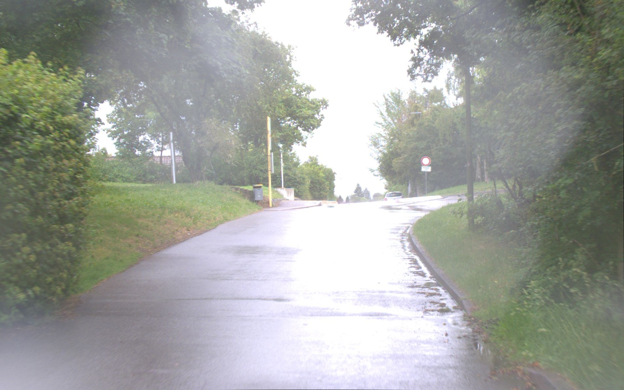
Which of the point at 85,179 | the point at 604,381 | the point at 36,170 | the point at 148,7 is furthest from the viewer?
the point at 148,7

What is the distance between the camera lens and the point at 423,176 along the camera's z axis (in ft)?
250

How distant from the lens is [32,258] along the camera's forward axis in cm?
951

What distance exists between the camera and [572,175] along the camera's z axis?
10112mm

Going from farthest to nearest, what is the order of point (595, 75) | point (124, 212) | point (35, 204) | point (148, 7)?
point (124, 212)
point (148, 7)
point (35, 204)
point (595, 75)

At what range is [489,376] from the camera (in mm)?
8433

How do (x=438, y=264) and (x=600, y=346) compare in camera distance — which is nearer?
(x=600, y=346)

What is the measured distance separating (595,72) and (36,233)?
17.6 feet

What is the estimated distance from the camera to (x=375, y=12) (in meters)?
18.0

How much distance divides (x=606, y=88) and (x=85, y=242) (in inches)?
242

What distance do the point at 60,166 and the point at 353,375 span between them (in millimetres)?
4312

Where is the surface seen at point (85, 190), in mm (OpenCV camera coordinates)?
(-2407, -5, 11931)

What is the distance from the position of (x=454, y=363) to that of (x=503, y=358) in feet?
3.08

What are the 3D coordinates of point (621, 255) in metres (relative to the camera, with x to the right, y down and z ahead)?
(2.98, 0.61, 10.62)

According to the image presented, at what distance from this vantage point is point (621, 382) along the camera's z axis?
22.5 ft

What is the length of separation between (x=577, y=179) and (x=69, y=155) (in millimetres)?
5504

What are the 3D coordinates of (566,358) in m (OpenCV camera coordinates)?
(1.86, 1.21, 8.08)

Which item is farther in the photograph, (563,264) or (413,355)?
(563,264)

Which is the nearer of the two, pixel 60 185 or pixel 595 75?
pixel 595 75

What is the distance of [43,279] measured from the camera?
10.7 meters

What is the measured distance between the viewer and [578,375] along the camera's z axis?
25.0 feet

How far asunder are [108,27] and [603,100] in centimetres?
1459

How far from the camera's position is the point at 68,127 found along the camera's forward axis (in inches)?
472
